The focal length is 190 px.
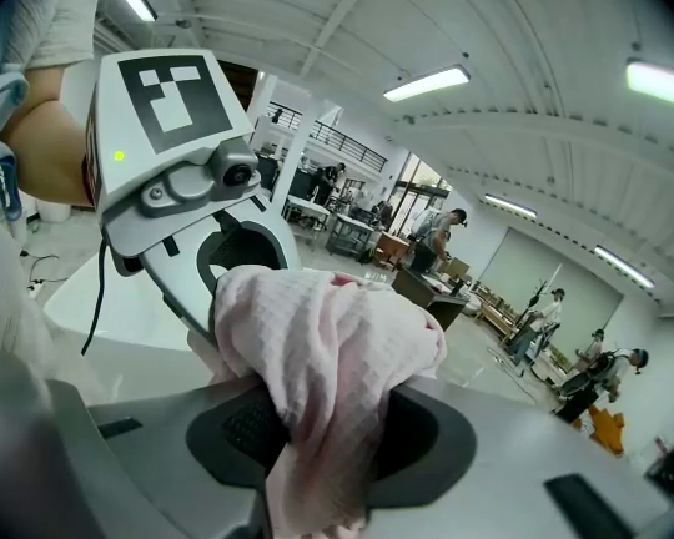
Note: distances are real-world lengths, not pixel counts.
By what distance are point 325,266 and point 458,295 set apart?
2089mm

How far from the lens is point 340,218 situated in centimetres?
364.9

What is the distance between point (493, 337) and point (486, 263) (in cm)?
219.6

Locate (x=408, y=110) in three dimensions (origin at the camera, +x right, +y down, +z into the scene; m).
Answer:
(1.168, -2.585, 2.437)

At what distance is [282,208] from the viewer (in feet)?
10.23

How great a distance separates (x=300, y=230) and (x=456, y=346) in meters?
3.41

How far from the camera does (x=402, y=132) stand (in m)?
3.19

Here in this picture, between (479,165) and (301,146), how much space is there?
3390 millimetres

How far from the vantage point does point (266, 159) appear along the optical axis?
2874 mm

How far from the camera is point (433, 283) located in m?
1.71

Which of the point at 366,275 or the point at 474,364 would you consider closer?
the point at 474,364

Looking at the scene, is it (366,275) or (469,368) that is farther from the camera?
(366,275)

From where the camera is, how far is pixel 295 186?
3305 millimetres

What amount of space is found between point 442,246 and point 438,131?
2.11 metres

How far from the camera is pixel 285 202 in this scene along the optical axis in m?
3.14

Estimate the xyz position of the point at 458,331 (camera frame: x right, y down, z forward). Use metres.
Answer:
(2.199, 1.095, 2.948)

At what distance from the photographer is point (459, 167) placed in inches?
139.93

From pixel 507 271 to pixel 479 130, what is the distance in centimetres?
399.3

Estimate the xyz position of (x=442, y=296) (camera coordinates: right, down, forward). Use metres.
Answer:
(0.955, 0.237, 1.562)

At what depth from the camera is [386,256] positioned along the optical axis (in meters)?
4.52
